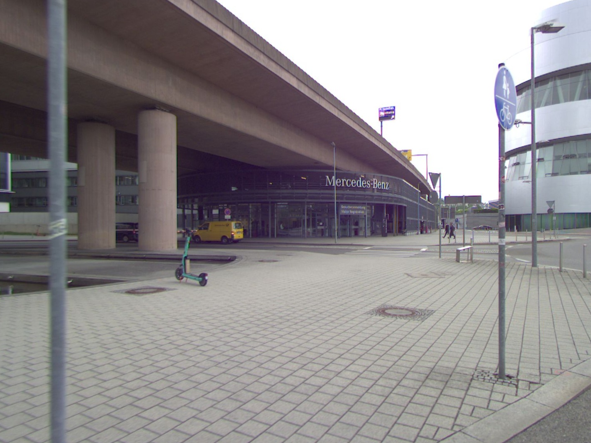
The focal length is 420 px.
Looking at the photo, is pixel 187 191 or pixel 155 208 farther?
pixel 187 191

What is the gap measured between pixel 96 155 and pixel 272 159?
62.4 feet

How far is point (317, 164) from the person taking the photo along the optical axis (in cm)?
4540

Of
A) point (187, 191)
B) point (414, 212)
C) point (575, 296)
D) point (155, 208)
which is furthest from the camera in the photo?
point (414, 212)

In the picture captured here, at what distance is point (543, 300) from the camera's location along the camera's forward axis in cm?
770

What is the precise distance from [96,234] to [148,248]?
4430 millimetres

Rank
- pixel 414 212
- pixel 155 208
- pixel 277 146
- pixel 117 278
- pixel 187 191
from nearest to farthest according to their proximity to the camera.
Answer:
pixel 117 278 < pixel 155 208 < pixel 277 146 < pixel 187 191 < pixel 414 212

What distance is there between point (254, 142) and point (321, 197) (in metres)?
16.9

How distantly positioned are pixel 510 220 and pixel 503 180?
0.38 metres

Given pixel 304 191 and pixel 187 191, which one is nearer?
pixel 304 191

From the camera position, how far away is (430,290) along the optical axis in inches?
347

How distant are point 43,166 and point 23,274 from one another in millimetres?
81676

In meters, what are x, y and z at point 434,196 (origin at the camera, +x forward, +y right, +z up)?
(18.07, 6.16, 1.08)

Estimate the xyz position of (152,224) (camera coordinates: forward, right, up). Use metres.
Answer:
(22.56, -7.55, -0.13)

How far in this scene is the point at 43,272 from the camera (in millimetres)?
12219

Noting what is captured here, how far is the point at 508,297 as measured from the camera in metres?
7.95

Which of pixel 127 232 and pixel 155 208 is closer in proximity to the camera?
pixel 155 208

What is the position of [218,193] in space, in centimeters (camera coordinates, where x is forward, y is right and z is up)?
(4618, -834, 292)

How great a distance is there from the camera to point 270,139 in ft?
108

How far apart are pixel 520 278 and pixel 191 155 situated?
137 feet

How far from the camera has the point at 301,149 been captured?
37969 millimetres

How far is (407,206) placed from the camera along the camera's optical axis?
56.4 m

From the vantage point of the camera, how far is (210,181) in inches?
1847
